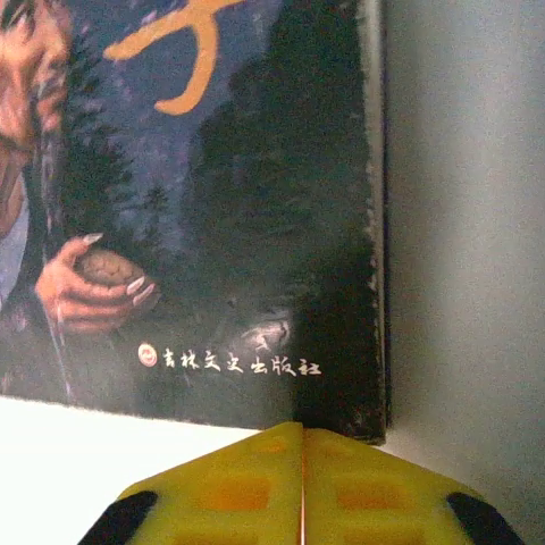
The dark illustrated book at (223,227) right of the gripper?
No

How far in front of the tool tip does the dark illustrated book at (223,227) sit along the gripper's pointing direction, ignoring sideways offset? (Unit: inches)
0.6in

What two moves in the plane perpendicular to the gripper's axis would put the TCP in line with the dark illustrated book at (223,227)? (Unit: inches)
Left: 0.7in, up: 1.7in

